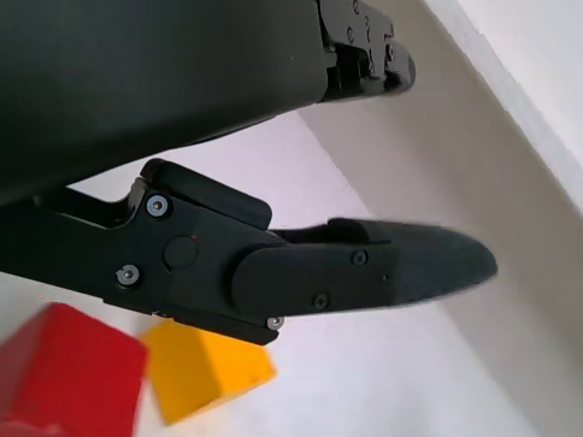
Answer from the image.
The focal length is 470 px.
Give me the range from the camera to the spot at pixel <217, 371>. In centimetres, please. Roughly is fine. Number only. 24
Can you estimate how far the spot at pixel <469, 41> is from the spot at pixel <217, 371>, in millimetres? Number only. 439
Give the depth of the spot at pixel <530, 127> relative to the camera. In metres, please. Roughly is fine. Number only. 0.51
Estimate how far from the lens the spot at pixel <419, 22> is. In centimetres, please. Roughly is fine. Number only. 51
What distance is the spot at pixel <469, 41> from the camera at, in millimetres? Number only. 501
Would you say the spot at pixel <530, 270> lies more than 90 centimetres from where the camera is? no
